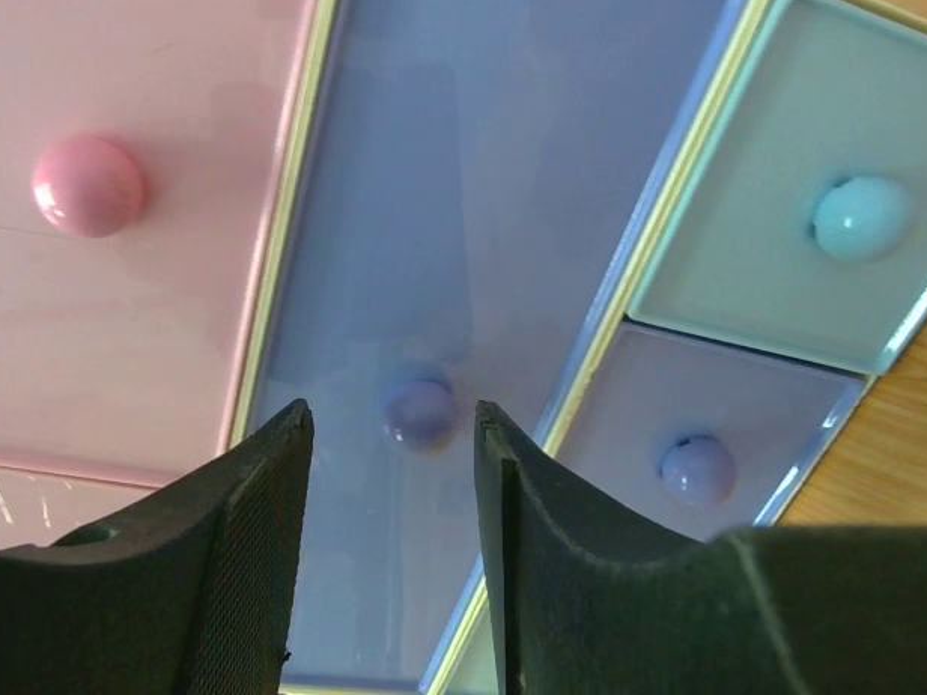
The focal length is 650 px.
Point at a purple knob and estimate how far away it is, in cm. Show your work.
Pixel: (422, 409)
Edge pixels: (408, 381), (436, 444)
Size in the image = sqrt((436 - 408)**2 + (444 - 381)**2) = 69 px
Real size ~ 1.7 cm
Distance from the camera = focal length * real size / size in the image = 650 * 1.7 / 69 = 16.0 cm
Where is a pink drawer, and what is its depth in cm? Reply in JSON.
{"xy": [77, 274], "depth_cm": 13.7}
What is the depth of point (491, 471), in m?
0.105
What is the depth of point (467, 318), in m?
0.154
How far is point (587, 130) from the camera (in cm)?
13.5
